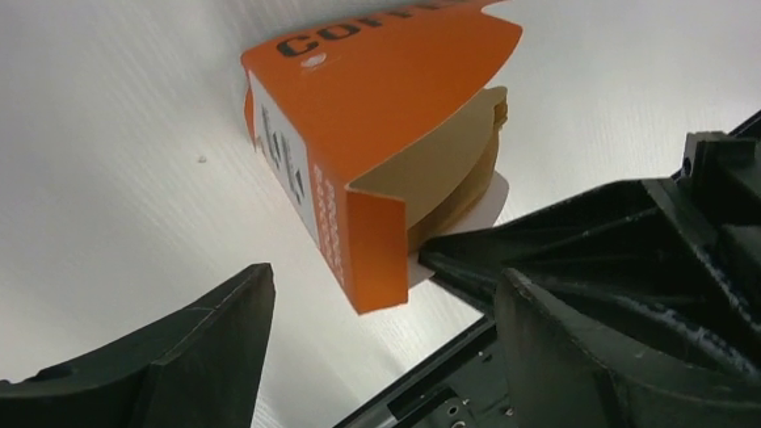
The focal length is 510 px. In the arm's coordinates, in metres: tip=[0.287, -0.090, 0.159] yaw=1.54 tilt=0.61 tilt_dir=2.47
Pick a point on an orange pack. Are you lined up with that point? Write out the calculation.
Orange pack: pixel (373, 120)
Where the gripper would land if lowered straight down: (364, 262)
Error right in the image ~ 0.012 m
Error up in the image ~ 0.039 m
Image right, in the arm's axes = (cos(yaw), sin(yaw)) = (cos(1.54), sin(1.54)) = (0.031, 1.000)
Image up, in the arm's axes = (-sin(yaw), cos(yaw)) = (-1.000, 0.031)
Move = error right * image right + error up * image up = 0.012 * (0.031, 1.000) + 0.039 * (-1.000, 0.031) = (-0.039, 0.013) m
Target = tip + move = (0.287, -0.090) + (-0.039, 0.013) = (0.248, -0.077) m
Distance to move = sqrt((-0.039)**2 + 0.013**2) = 0.041 m
Lined up (within 0.02 m)? 0.041 >= 0.02, so no
